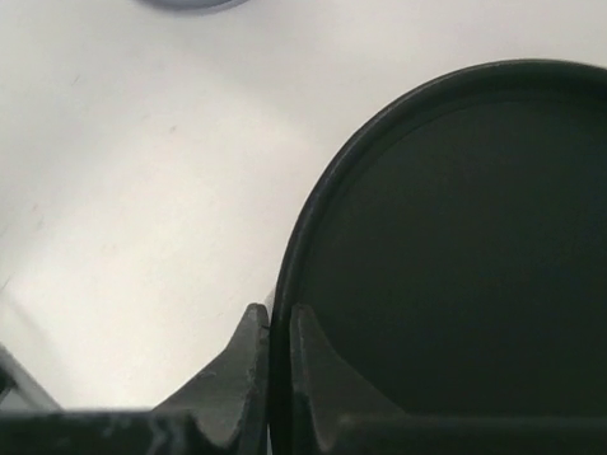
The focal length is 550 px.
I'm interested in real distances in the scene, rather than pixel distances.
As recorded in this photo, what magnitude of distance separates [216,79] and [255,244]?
176 mm

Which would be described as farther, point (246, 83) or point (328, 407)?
point (246, 83)

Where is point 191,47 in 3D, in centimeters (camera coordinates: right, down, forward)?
(-11.5, -18.4, 56.6)

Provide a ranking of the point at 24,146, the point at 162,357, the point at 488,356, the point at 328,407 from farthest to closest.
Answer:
1. the point at 24,146
2. the point at 162,357
3. the point at 488,356
4. the point at 328,407

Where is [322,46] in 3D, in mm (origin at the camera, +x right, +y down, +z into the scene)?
(18, -174, 536)

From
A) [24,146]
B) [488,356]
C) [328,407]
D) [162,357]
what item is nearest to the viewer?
[328,407]

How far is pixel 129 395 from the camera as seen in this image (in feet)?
1.610

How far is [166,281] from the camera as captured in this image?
51.0 centimetres

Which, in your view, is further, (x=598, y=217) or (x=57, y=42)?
(x=57, y=42)

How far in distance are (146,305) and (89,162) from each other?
16.6 cm

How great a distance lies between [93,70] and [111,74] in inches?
0.90

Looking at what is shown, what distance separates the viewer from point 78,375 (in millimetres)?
506

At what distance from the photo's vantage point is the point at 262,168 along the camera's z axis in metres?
0.517

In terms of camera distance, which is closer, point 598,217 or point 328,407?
point 328,407

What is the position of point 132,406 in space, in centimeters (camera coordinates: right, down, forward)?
(-15.5, 16.3, 48.8)

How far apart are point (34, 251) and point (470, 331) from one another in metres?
0.495

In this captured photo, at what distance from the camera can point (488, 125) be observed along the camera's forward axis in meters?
0.193

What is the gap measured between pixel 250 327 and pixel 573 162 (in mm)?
134

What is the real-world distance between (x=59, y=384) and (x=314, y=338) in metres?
0.476

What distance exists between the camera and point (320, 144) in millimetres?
512

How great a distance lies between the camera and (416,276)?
177mm

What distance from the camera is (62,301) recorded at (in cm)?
52.7

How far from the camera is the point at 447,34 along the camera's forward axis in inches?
20.21
